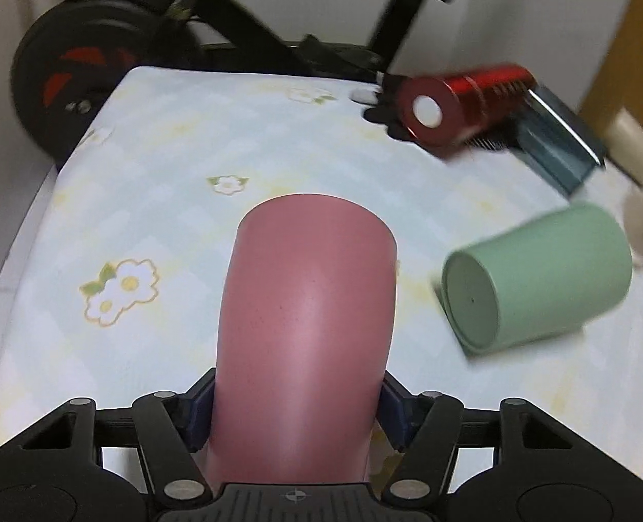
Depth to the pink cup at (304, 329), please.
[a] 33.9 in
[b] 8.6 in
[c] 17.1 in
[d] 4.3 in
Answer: d
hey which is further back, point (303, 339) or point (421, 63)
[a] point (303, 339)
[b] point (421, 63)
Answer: b
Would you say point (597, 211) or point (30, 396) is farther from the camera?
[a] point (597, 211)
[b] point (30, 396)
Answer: a
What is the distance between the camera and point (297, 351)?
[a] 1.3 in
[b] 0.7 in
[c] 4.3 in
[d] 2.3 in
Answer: c
